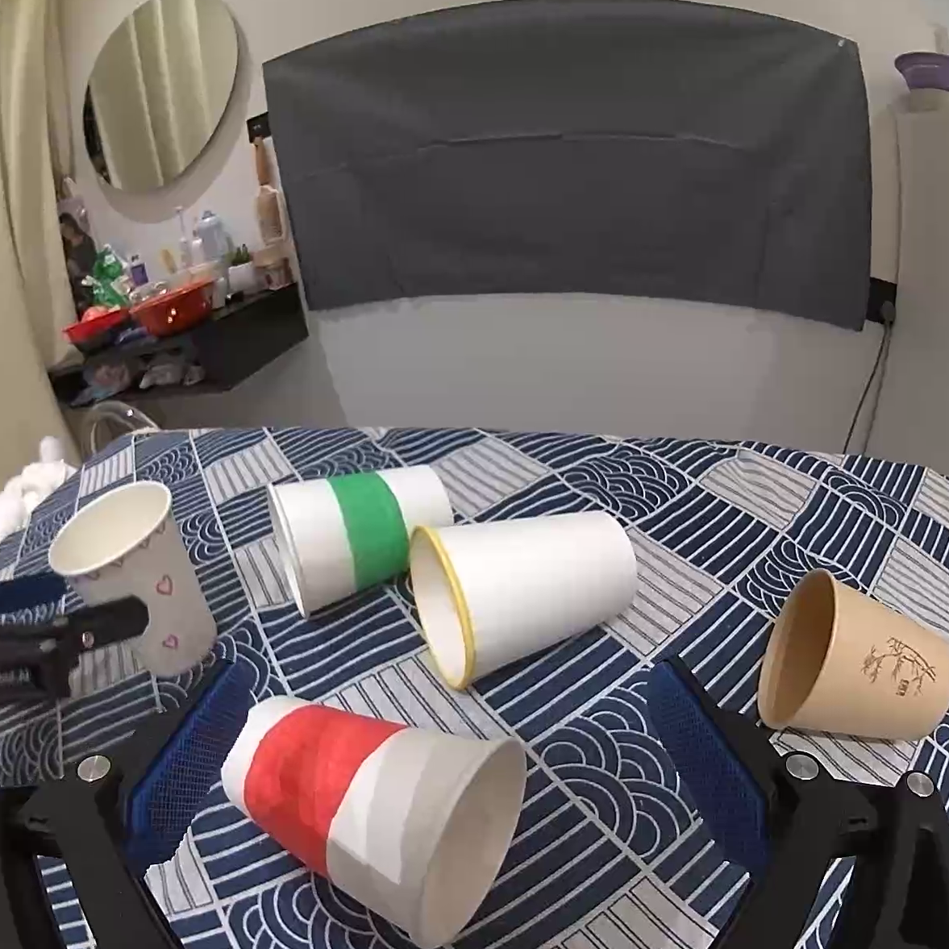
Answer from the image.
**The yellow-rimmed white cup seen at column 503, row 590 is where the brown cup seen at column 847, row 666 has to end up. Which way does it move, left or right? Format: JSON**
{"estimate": "left"}

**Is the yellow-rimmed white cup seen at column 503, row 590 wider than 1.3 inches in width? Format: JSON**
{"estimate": true}

